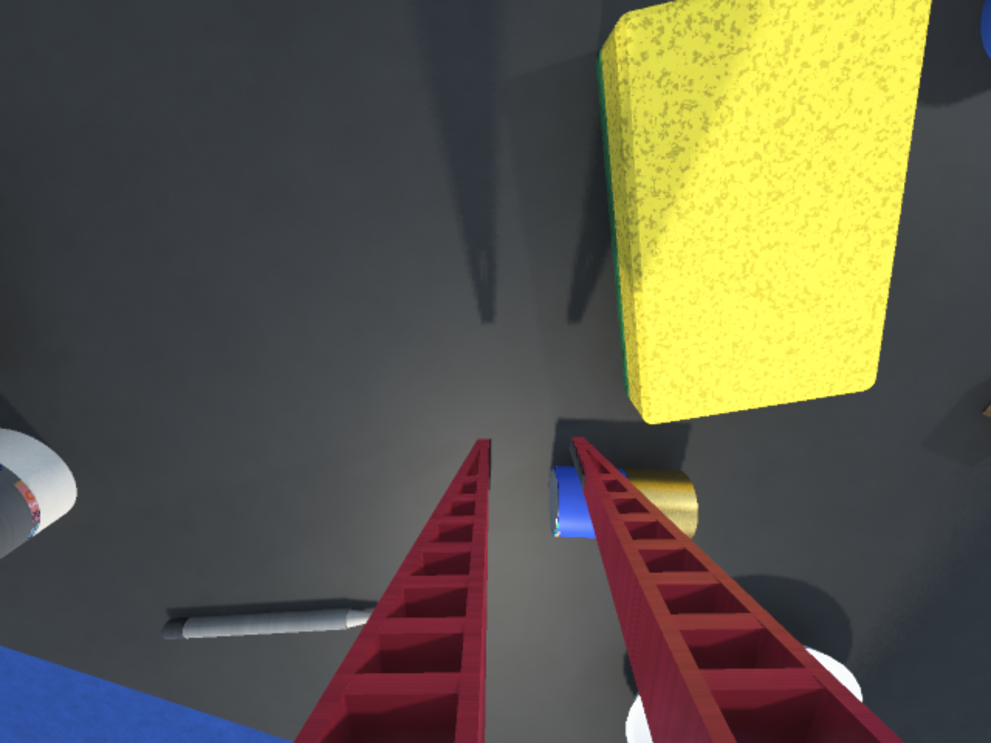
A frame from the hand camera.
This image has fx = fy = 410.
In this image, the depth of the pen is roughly 19.5 cm.
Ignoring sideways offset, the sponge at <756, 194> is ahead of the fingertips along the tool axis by 0.6 cm.
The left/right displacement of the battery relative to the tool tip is 4.6 cm to the right.
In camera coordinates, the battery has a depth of 15.2 cm.
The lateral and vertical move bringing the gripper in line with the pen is 11.9 cm to the left and 11.3 cm down.
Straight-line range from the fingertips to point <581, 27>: 12.1 cm.
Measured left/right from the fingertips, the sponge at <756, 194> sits 5.8 cm to the right.
